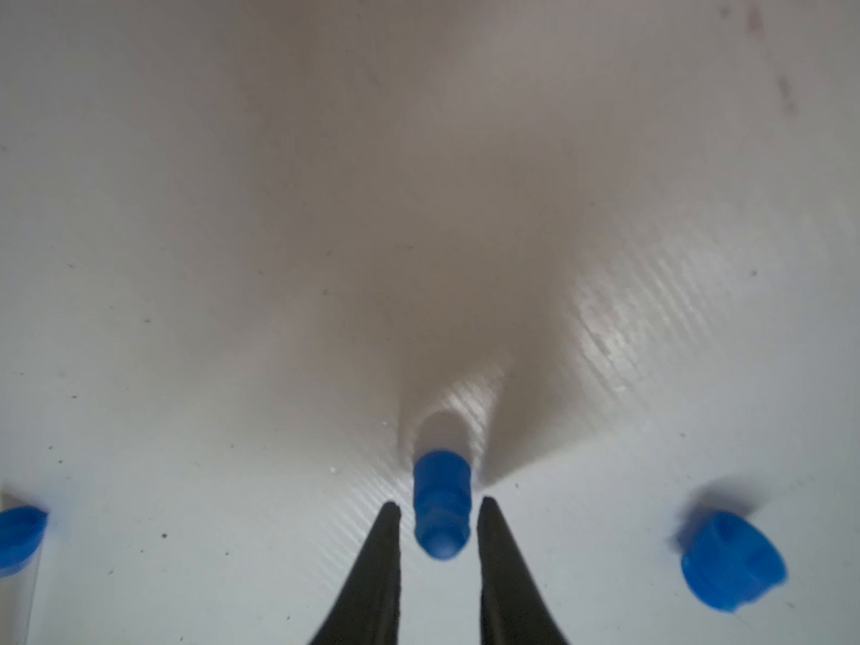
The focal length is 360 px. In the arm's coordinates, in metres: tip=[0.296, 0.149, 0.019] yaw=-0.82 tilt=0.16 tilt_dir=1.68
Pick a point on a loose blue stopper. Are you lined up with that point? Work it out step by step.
Loose blue stopper: pixel (441, 491)
Spot straight below the gripper: (434, 521)
Offset right in the image ≈ 0.001 m
Offset up in the image ≈ 0.010 m
Image right, in the arm's axes = (cos(yaw), sin(yaw)) = (cos(-0.82), sin(-0.82)) = (0.682, -0.731)
Image up, in the arm's axes = (-sin(yaw), cos(yaw)) = (0.731, 0.682)
Move = offset right · image right + offset up · image up = 0.001 · (0.682, -0.731) + 0.010 · (0.731, 0.682) = (0.008, 0.006) m
Target = tip + move = (0.296, 0.149) + (0.008, 0.006) = (0.304, 0.155) m
Distance to move = √(0.008² + 0.006²) = 0.010 m
Lined up (within 0.02 m)? 0.010 < 0.02, so yes
